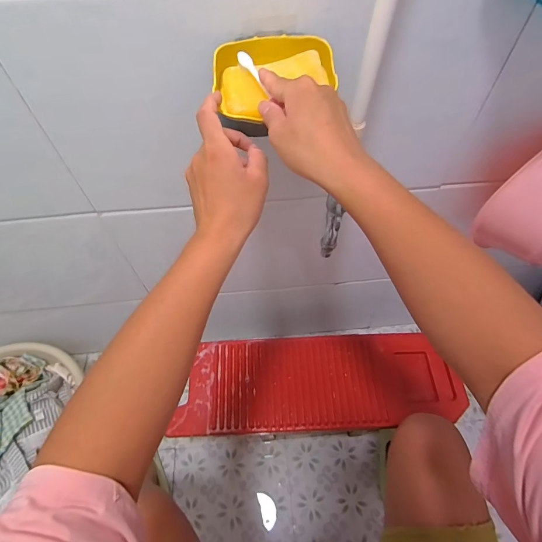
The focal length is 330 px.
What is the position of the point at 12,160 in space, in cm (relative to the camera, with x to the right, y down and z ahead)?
(-95.4, -40.9, 122.5)

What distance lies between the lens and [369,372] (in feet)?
2.44

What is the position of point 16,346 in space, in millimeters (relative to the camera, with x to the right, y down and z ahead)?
(-724, 213, 942)

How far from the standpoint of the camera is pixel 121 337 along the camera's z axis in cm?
25.2

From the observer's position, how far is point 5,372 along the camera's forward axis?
2.872 ft

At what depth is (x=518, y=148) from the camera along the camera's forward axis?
545 mm

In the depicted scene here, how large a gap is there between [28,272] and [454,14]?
3.831 ft

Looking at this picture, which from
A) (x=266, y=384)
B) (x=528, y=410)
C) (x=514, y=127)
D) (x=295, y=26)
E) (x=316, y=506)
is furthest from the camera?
(x=316, y=506)

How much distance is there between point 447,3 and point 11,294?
1204 mm

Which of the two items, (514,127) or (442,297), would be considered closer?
(442,297)

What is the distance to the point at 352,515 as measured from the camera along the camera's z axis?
829mm

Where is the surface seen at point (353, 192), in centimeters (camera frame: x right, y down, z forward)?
(6.4, -6.1, 25.8)

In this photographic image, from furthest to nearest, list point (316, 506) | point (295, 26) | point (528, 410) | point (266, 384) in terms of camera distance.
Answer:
point (316, 506) → point (266, 384) → point (295, 26) → point (528, 410)

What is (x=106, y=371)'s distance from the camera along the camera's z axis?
9.27 inches

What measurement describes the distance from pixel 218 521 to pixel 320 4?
1.05 m

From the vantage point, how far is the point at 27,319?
99.4 cm

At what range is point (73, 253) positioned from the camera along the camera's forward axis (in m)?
1.01

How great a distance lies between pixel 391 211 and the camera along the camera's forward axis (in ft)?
0.82

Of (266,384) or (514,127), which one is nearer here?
(514,127)

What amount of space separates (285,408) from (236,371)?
134mm

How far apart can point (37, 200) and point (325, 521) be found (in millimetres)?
1529

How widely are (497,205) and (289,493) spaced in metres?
0.82

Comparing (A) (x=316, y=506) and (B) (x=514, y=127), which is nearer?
(B) (x=514, y=127)
